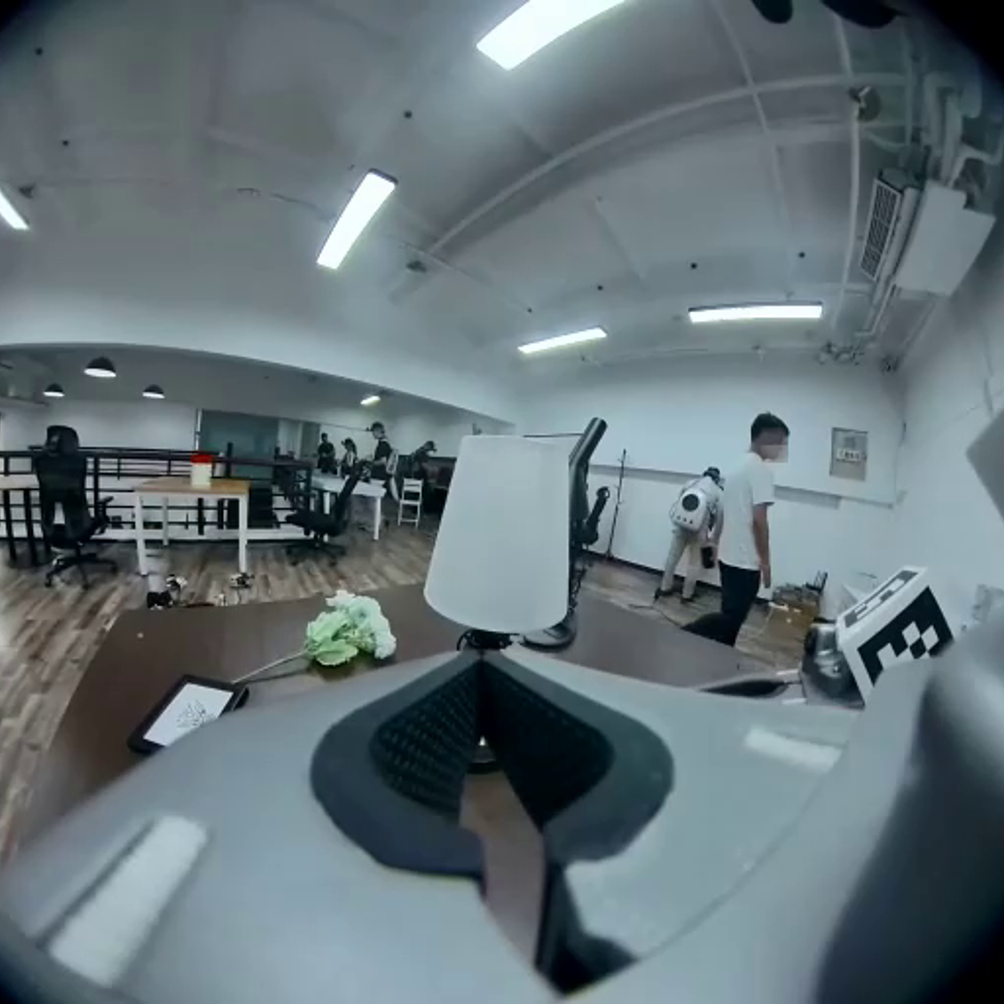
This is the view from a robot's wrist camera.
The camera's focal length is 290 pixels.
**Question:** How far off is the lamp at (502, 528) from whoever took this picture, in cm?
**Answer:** About 25 cm from the camera.

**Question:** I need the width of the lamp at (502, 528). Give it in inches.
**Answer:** Around 5 in, I'd say.

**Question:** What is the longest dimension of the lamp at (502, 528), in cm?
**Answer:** 17 cm, roughly.

